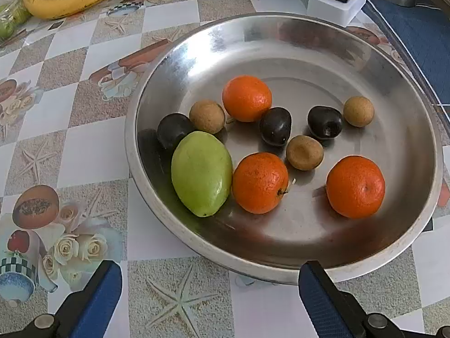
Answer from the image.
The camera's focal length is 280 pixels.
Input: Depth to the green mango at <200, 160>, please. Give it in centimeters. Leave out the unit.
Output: 16.3
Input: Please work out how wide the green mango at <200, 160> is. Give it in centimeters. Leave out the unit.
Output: 3.7
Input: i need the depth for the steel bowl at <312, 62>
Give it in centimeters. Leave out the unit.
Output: 22.8
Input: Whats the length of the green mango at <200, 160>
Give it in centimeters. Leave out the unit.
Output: 5.3
